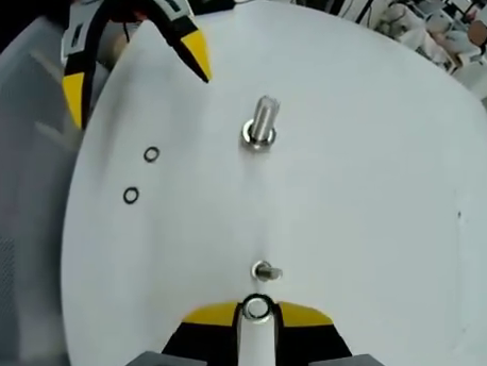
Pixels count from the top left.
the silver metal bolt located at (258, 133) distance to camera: 217mm
